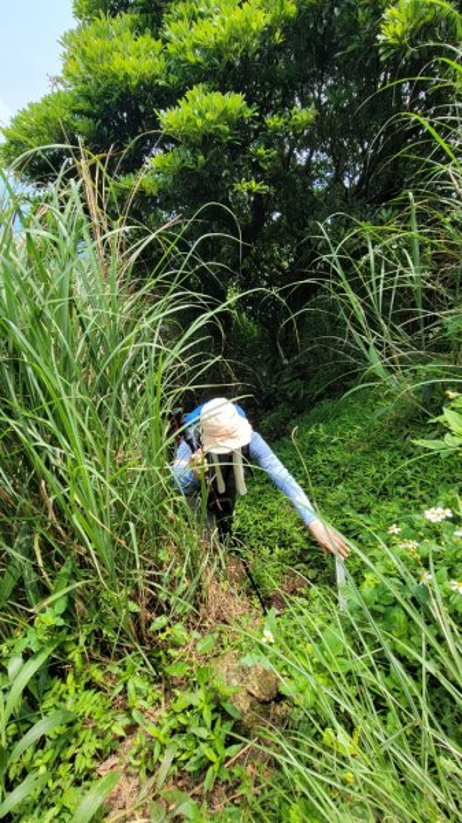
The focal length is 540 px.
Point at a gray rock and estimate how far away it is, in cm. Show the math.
Location: (248, 687)
Endpoints: (225, 654), (269, 718)
Apparent size = sqrt((269 - 225)^2 + (718 - 654)^2) = 78 px
Actual size ≈ 23.8 cm
Depth = focal length * actual size / apparent size = 540 * 23.8 / 78 = 164.8 cm
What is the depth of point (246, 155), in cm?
371.1
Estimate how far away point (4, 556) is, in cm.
170.5
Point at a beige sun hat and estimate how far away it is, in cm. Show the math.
Location: (224, 427)
Endpoints: (209, 401), (235, 447)
Apparent size = sqrt((235 - 209)^2 + (447 - 401)^2) = 53 px
Actual size ≈ 25.6 cm
Depth = focal length * actual size / apparent size = 540 * 25.6 / 53 = 260.8 cm
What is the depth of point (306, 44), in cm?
378.2
